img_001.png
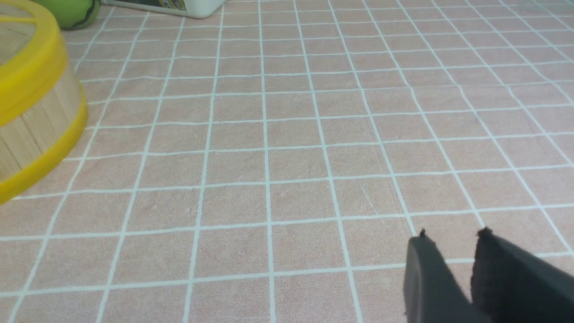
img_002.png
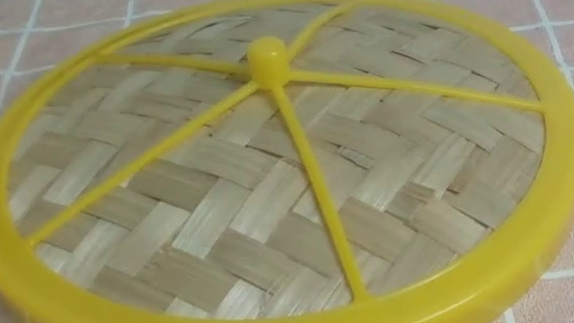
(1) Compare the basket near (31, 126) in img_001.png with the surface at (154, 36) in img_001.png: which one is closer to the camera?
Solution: basket near (31, 126) in img_001.png
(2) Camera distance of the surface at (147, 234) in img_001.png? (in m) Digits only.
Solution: 0.270
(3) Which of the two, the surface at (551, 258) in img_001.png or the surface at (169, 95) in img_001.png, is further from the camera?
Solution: surface at (169, 95) in img_001.png
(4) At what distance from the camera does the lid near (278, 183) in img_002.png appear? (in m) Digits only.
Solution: 0.307
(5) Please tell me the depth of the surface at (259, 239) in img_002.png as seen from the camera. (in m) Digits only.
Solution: 0.293
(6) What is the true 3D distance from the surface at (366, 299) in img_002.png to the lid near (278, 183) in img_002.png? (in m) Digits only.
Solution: 0.055
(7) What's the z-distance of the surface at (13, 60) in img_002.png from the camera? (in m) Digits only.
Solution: 0.448
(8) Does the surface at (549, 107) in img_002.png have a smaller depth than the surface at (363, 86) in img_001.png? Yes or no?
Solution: Yes
